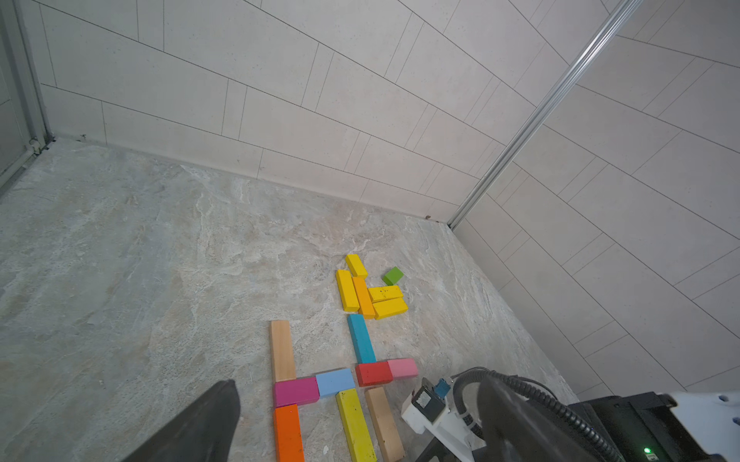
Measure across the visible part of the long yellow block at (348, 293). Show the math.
Real span ≈ 8.9 cm
Opposite edges: (341, 269), (353, 311)
Span in pixels = √((353 - 341)² + (311 - 269)²) = 44 px
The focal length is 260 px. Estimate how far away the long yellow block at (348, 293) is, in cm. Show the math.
Depth = focal length · real span / span in pixels = 260 · 8.9 / 44 = 52.6 cm
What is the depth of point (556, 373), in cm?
67.4
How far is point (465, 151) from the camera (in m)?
0.865
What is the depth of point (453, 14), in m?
0.583
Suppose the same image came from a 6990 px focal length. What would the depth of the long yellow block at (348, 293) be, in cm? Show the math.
Depth = focal length · real span / span in pixels = 6990 · 8.9 / 44 = 1413.9 cm
